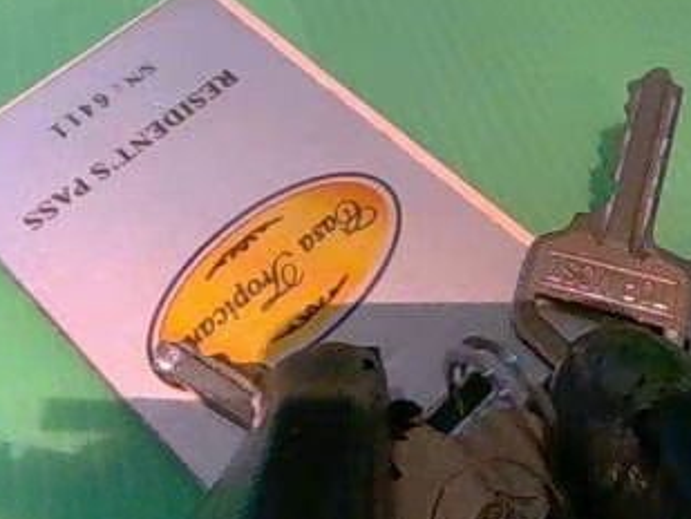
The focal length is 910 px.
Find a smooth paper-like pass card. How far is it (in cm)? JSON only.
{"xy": [188, 184], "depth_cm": 12.9}
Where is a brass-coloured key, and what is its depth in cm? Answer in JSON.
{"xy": [600, 267], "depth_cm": 12.4}
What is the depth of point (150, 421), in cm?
11.0
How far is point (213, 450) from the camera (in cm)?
10.8
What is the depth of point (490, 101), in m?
0.149
